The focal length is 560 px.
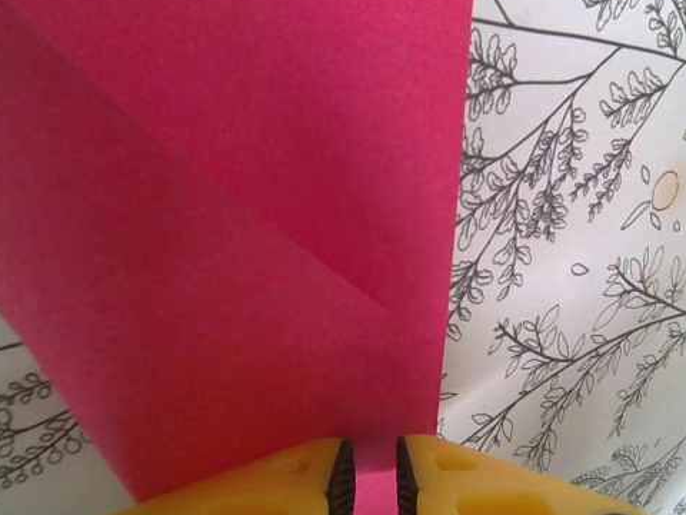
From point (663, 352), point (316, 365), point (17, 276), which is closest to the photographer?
point (17, 276)

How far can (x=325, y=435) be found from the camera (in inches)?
3.54

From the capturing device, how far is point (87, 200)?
2.50 inches

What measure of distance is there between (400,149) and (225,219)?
0.03 metres

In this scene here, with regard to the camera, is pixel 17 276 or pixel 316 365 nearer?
pixel 17 276

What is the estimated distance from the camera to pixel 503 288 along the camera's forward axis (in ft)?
0.33

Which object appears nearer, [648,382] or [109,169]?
[109,169]

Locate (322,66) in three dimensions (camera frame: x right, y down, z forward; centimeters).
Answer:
(-0.3, -2.5, 7.2)

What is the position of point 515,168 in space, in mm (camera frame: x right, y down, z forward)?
(29, -15, 92)

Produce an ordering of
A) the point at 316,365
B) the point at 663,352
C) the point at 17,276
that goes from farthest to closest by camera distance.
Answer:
the point at 663,352 → the point at 316,365 → the point at 17,276

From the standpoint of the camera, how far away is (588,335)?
0.390 ft

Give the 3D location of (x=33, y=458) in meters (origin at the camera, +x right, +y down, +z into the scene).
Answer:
(-0.038, 0.024, 0.069)

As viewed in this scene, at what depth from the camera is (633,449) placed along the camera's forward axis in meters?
0.15

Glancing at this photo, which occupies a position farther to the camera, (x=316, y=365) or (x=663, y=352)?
(x=663, y=352)

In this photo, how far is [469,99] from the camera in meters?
0.08

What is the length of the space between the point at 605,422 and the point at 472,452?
0.07 m

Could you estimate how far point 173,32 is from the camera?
63mm

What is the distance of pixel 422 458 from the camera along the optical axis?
0.258ft

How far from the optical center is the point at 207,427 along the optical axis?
79mm

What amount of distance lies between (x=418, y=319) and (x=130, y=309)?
0.148 feet

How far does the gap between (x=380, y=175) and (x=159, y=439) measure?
0.05 m

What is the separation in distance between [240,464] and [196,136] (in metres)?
0.05

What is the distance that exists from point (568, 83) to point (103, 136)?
0.240 ft
